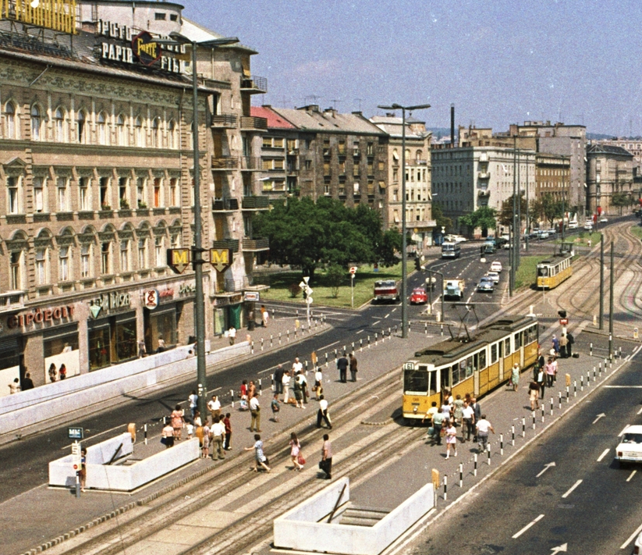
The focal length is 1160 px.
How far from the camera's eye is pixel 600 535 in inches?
1295

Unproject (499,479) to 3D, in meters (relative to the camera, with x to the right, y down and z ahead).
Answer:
(6.25, 7.07, 40.21)

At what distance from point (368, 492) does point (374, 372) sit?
23175 mm

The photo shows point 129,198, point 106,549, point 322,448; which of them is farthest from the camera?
point 129,198

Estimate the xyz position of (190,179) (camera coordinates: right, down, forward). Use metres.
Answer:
(-8.08, -6.05, 73.34)

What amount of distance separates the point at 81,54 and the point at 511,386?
29.6 meters

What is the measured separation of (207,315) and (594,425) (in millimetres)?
32541

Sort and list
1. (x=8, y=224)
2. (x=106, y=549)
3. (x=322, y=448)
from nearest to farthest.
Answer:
1. (x=106, y=549)
2. (x=322, y=448)
3. (x=8, y=224)

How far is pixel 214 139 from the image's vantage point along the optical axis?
79.5 metres

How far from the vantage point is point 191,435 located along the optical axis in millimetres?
45067

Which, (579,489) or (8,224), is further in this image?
(8,224)

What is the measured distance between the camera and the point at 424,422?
49271 millimetres

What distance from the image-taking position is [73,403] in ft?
178

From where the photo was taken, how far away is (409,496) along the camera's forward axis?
3644cm

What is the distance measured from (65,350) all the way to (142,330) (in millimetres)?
7718

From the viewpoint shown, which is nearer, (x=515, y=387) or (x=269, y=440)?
(x=269, y=440)

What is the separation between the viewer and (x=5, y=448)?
47.1 meters

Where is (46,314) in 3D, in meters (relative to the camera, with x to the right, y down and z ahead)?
(-13.51, 1.87, 58.27)

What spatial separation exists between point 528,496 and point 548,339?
1552 inches

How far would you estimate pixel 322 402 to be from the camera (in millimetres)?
46123

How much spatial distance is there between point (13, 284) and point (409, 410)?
20.4 metres

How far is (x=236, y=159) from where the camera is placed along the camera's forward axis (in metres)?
80.1

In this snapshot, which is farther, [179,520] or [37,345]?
[37,345]
